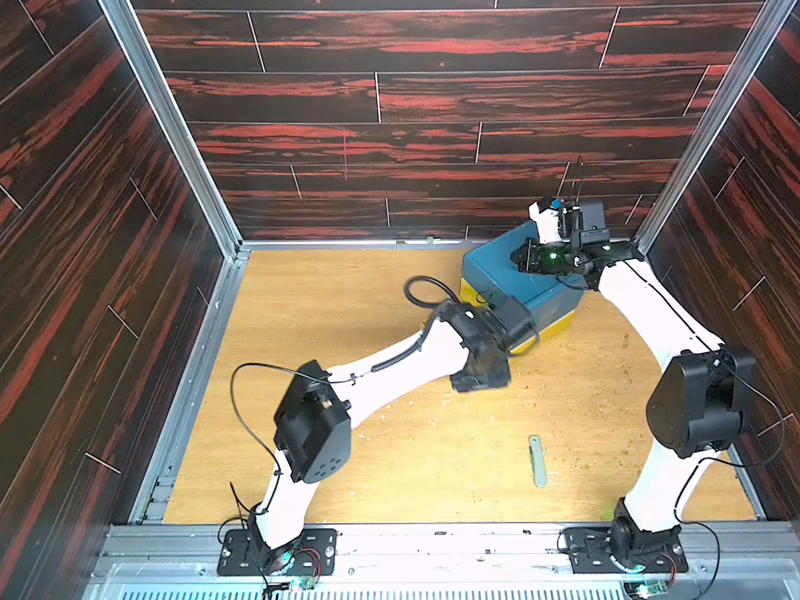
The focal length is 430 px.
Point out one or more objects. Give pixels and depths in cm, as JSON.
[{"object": "aluminium front rail", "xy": [750, 558], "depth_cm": 75.4}]
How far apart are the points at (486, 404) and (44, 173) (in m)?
0.877
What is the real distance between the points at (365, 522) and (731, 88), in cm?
112.8
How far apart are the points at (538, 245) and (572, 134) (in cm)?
35.4
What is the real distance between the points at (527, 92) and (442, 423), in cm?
72.0
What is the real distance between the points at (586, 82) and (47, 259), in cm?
101.6
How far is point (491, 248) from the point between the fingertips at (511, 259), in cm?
5.0
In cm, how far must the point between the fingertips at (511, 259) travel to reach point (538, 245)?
10.6
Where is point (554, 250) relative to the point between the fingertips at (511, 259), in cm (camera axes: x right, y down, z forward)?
4.8, -1.0, -12.9
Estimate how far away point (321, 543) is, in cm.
75.8
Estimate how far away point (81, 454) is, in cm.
71.2
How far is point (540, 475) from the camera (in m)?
0.835
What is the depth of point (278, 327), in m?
1.060
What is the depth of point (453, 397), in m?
0.941
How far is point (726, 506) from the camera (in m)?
0.809
